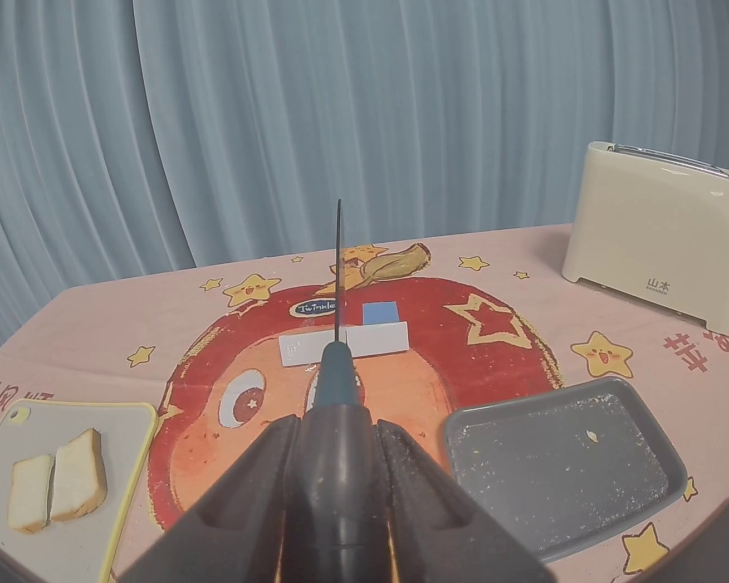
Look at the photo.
<question>Tell me how much more distant the spot at pixel (453, 332) is than the spot at pixel (575, 370). In cm, please. Digits only.</question>
<answer>6.1</answer>
<question>Find the difference in distance from the camera, the spot at pixel (429, 132) versus the spot at pixel (162, 377). In cm, please. Digits only.</question>
<answer>55.4</answer>
<question>Find which of the spot at pixel (133, 371) and the spot at pixel (467, 437) lies farther from the camera.</question>
<answer>spot at pixel (133, 371)</answer>
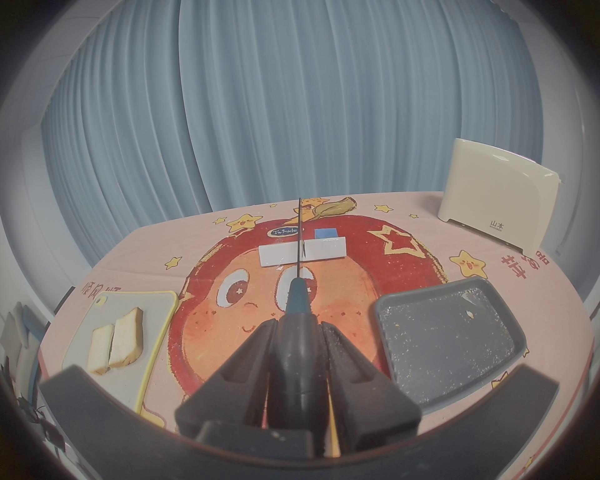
<question>Tell me how much more distant the spot at pixel (317, 157) is than the spot at pixel (221, 277). In cm, please. Digits only.</question>
<answer>58.0</answer>
<question>Find the difference in distance from the camera, the spot at pixel (169, 171) versus the spot at pixel (418, 203). In cm, please. Digits only.</question>
<answer>46.4</answer>
<question>Find which of the spot at pixel (198, 303) and the spot at pixel (389, 216) lies farther from the camera.</question>
<answer>spot at pixel (389, 216)</answer>
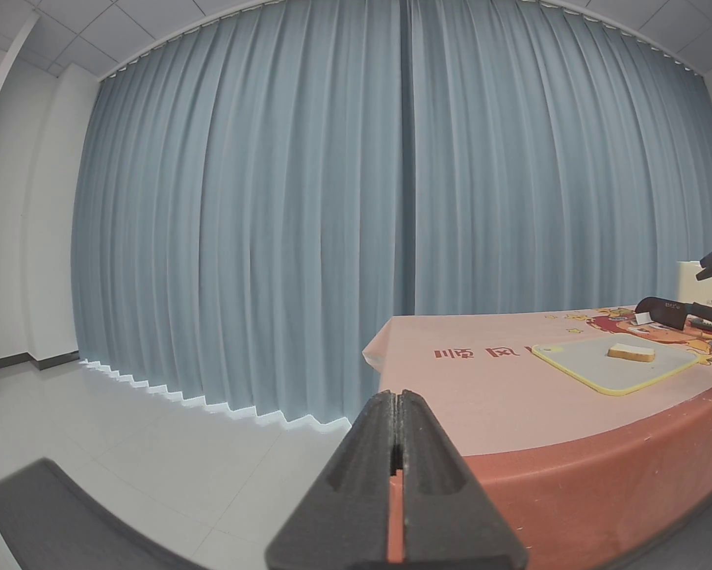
<question>Find the difference in distance from the camera, the spot at pixel (211, 377) versus the spot at pixel (258, 443). In cm, please. Digits only.</question>
<answer>23.8</answer>
<question>Find which of the spot at pixel (230, 197) and the spot at pixel (555, 445) lies farther from the camera.</question>
<answer>spot at pixel (230, 197)</answer>
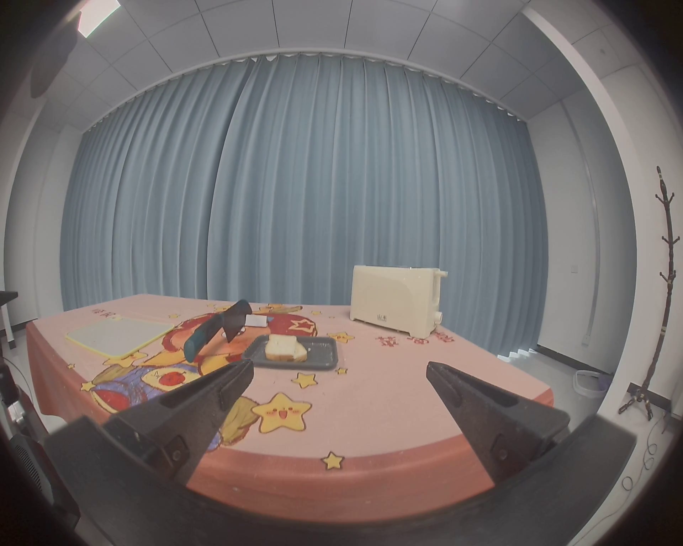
<question>Find the difference in distance from the camera, the spot at pixel (244, 254) versus the spot at pixel (204, 347). In cm, please. Digits only.</question>
<answer>82.5</answer>
